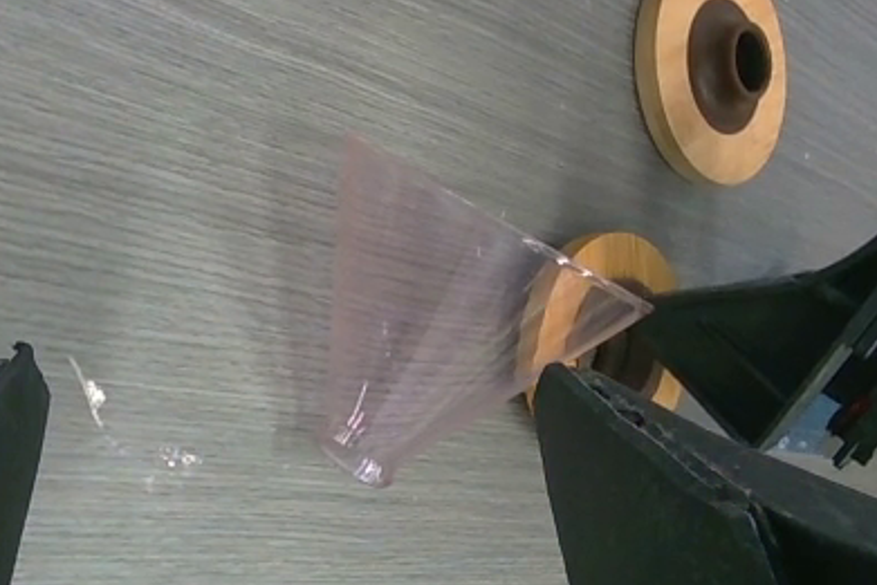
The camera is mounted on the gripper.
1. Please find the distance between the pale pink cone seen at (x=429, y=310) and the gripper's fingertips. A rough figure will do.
Distance is 20 centimetres.
